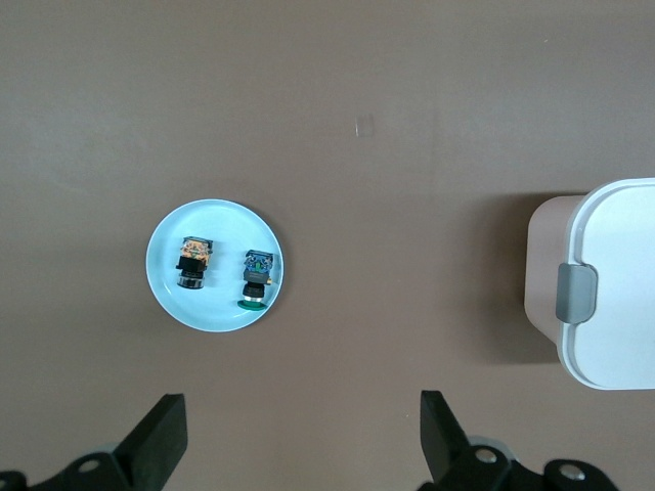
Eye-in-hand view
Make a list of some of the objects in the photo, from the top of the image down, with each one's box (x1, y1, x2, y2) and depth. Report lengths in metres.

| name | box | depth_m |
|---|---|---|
| white plastic container | [525, 178, 655, 390] | 0.415 |
| light blue plate | [146, 199, 283, 332] | 0.545 |

